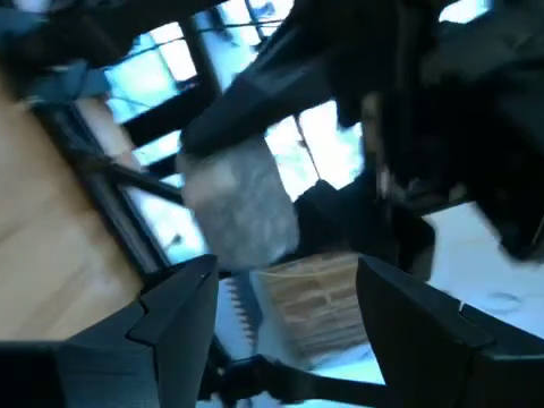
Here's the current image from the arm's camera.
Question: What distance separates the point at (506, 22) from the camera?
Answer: Roughly 16.0 cm

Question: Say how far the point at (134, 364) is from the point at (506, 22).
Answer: Roughly 18.9 cm

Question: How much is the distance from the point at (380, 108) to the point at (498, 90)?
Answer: Roughly 4.4 cm

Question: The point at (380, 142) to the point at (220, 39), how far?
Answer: Roughly 85.0 cm

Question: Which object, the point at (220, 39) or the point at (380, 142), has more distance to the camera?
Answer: The point at (220, 39)

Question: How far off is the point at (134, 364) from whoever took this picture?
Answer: Roughly 4.9 cm

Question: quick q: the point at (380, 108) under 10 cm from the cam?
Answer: Nope

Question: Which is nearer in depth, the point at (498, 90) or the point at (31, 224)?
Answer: The point at (498, 90)

